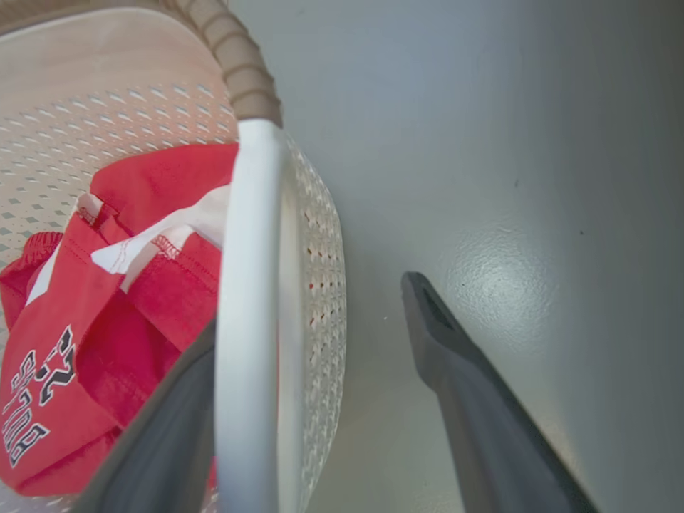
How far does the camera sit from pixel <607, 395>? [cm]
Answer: 16.8 cm
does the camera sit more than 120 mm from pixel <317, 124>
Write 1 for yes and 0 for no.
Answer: 1
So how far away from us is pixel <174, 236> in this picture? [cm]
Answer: 14.1 cm
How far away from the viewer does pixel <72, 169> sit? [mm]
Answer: 201 mm
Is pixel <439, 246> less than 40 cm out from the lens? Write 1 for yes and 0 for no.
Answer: 1
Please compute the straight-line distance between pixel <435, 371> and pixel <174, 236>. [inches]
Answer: 4.5 in
